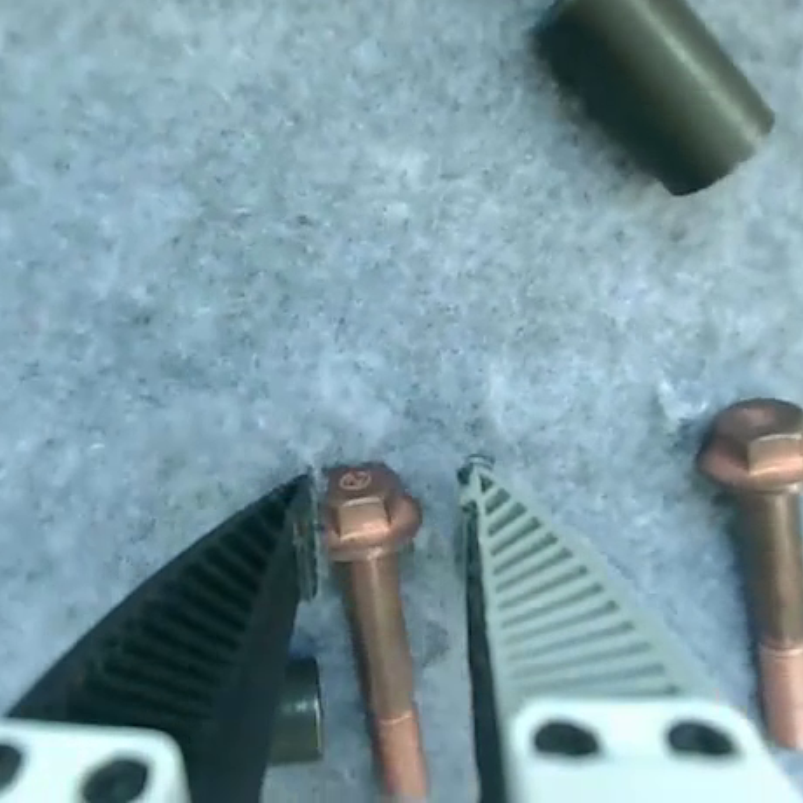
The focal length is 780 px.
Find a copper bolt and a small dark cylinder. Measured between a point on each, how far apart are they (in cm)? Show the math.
Copper bolt: at (369, 510), depth ~ 12.9 cm
Small dark cylinder: at (301, 725), depth ~ 13.5 cm
Gap across the image ~ 3.9 cm
Depth gap = 13.5 - 12.9 = 0.6 cm
Straight-line distance = sqrt(gap across the image**2 + depth gap**2) = sqrt(3.9**2 + 0.6**2) = 3.9 cm
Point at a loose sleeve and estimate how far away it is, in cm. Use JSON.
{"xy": [658, 74], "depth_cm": 11.2}
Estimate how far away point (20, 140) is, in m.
0.12
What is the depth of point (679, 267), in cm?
13.4
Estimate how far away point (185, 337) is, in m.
0.13
